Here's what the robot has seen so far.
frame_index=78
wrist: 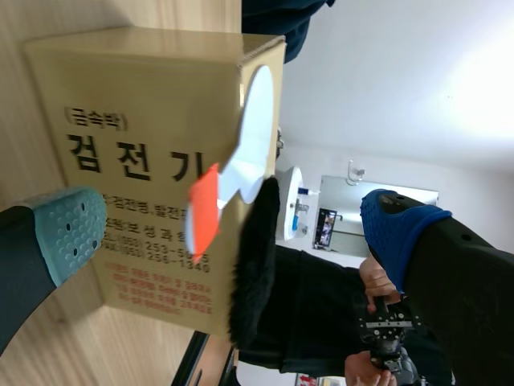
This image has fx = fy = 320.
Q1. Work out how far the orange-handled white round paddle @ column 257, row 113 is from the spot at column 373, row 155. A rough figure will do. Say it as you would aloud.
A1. Two thousand four hundred fifty-eight millimetres

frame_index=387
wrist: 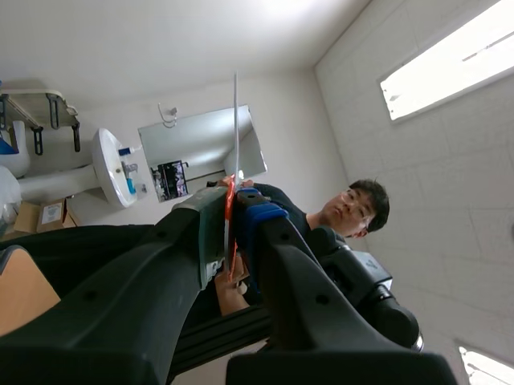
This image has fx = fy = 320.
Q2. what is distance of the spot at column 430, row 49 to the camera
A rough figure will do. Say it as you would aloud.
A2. One thousand five hundred twenty-three millimetres

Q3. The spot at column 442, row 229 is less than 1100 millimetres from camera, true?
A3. No

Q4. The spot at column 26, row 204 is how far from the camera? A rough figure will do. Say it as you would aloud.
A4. One thousand eight hundred eighty millimetres

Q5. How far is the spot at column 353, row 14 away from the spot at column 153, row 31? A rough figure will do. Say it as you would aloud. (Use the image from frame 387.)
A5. One thousand one hundred ninety-seven millimetres

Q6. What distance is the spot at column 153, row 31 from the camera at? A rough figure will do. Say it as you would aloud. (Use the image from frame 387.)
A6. One thousand six hundred five millimetres

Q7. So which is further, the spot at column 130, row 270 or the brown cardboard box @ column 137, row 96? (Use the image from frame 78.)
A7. The spot at column 130, row 270

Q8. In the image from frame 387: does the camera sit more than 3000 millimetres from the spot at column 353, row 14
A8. No

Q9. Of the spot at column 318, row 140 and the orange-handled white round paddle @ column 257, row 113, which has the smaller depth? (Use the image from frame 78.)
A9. The orange-handled white round paddle @ column 257, row 113

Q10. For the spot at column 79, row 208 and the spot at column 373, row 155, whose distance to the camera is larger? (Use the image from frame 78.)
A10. The spot at column 373, row 155

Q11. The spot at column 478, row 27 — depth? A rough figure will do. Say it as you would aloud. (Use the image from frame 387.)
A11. One thousand two hundred eighty-eight millimetres

